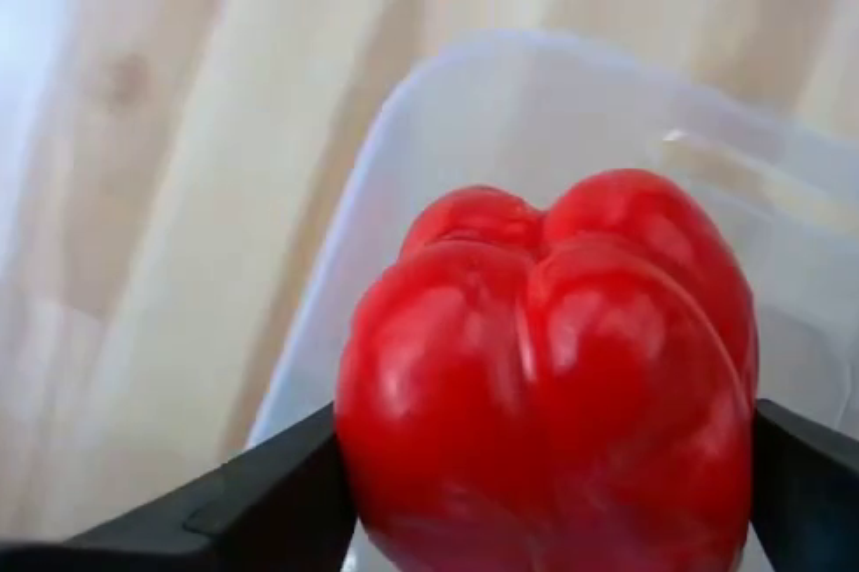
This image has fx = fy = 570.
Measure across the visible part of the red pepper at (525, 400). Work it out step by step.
Physical size ≈ 6.4 cm
Endpoints: (337, 400), (752, 400)
Size in pixels = 752 − 337 = 415 px
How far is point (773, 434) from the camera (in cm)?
9.0
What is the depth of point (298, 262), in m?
0.171
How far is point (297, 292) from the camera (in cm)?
17.1
